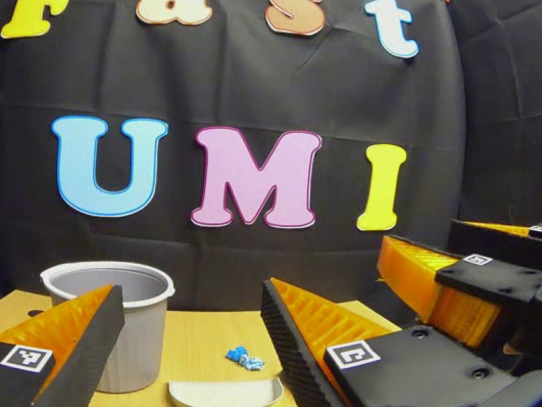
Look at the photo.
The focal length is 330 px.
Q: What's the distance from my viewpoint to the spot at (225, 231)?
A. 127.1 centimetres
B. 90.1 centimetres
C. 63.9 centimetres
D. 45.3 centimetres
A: B.
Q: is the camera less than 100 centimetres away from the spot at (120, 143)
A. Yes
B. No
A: A.
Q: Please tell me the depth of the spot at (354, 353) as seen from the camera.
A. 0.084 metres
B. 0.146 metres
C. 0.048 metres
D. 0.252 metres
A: A.
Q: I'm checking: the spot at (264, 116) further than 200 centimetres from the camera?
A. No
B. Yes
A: A.
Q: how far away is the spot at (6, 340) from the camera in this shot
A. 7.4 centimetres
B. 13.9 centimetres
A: A.
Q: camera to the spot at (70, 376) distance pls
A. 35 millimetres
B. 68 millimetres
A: B.
